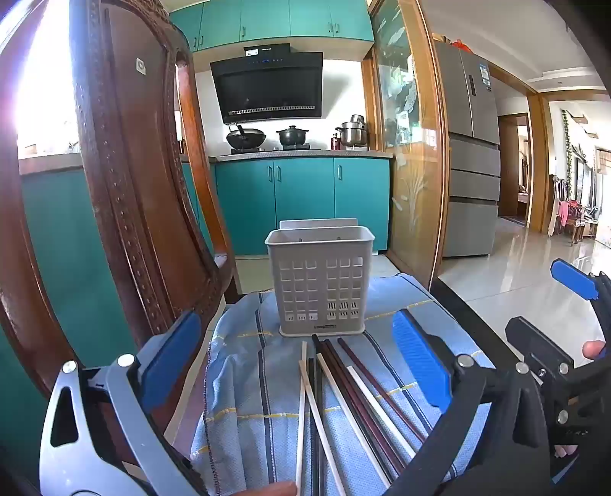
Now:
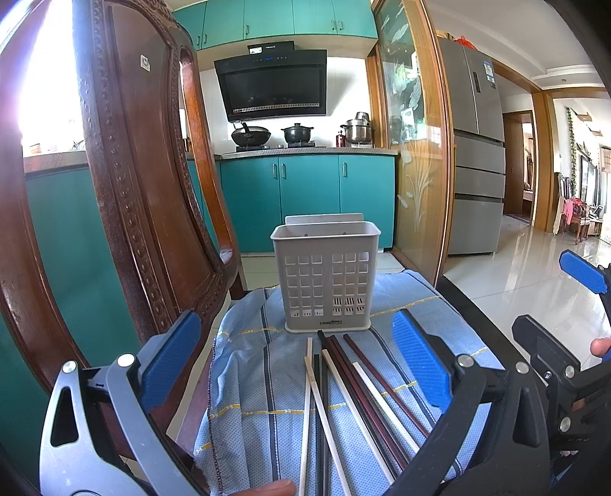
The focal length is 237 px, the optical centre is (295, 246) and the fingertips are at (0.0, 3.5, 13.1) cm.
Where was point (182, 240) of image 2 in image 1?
[177, 245]
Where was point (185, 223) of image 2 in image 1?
[180, 228]
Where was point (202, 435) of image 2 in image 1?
[198, 438]
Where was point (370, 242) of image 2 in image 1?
[364, 247]
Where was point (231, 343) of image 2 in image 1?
[227, 347]
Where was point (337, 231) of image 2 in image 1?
[331, 236]
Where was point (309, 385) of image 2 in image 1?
[304, 388]
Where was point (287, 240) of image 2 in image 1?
[281, 245]
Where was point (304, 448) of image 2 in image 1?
[300, 451]
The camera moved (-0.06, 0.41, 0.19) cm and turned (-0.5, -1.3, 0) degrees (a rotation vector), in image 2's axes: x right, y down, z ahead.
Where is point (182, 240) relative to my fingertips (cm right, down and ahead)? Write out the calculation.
Match in image 1: (177, 245)
Lens distortion: small
With the camera's turn undone = (177, 245) rotated by (0.5, 1.3, 0) degrees = (184, 243)
Shift in y = 243 − 240 = 3 px, too small to triangulate
Depth ≈ 27.9 cm
Right of the camera ≈ -14.4 cm
Down from the camera ≈ -0.8 cm
Offset = (right, down, depth) − fingertips = (-14.4, -0.8, 27.9) − (0.0, 3.5, 13.1) = (-14.4, -4.3, 14.8) cm
Between the fingers? no
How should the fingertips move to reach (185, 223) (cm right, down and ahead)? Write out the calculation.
Match in image 1: (180, 228)
Lens distortion: small
With the camera's turn undone = (180, 228) rotated by (0.5, 1.3, 0) degrees = (186, 226)
Shift in y = 226 − 223 = 3 px, too small to triangulate
Depth ≈ 29.3 cm
Right of the camera ≈ -14.9 cm
Down from the camera ≈ -3.2 cm
Offset = (right, down, depth) − fingertips = (-14.9, -3.2, 29.3) − (0.0, 3.5, 13.1) = (-14.9, -6.7, 16.2) cm
Between the fingers? no
